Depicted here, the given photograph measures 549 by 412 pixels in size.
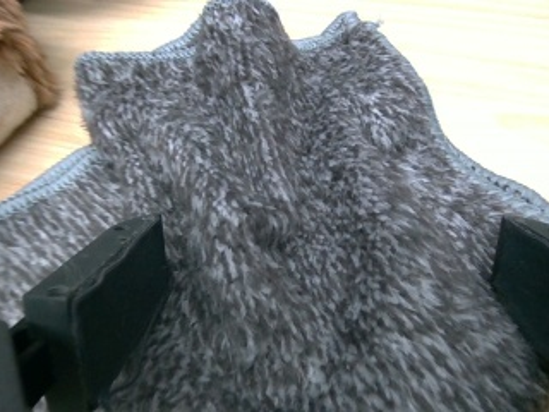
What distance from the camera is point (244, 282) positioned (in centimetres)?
7.9

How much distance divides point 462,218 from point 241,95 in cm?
6.5

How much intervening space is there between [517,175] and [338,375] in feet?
0.323

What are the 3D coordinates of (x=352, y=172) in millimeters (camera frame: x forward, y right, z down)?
(93, 20, -8)

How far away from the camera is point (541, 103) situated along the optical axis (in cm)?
14.0

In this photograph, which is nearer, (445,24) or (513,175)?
(513,175)

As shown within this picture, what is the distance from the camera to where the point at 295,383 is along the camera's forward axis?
0.071m

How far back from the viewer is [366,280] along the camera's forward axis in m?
0.077

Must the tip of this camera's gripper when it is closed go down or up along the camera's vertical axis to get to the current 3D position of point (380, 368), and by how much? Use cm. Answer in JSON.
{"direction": "down", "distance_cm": 2.3}

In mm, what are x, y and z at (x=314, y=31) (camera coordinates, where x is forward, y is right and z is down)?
(172, 19, -81)

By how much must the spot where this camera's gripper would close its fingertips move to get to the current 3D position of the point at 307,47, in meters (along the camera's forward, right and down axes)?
(0.018, -0.003, -0.062)

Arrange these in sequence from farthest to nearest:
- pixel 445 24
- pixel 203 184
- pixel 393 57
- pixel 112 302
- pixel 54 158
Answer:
pixel 445 24
pixel 54 158
pixel 393 57
pixel 203 184
pixel 112 302

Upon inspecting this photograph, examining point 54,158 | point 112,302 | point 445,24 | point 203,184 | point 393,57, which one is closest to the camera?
point 112,302

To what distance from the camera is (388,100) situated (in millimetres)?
105

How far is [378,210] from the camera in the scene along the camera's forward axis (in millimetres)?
84

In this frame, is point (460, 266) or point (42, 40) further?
point (42, 40)

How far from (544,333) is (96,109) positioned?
0.387 feet

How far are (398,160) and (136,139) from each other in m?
0.070

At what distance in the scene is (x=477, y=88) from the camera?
5.78 inches

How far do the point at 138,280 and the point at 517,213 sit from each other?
0.091 m

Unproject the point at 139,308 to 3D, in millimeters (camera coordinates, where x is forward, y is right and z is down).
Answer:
(76, -27, 20)

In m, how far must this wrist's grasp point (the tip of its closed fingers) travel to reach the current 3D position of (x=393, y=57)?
0.058

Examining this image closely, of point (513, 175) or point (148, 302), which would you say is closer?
point (148, 302)

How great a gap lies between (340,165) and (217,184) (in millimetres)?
32

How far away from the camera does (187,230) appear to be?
0.087 metres

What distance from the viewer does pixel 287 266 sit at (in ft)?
0.275

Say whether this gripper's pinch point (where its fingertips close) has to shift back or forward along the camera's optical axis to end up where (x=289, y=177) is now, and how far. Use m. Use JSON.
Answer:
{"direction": "back", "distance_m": 0.018}
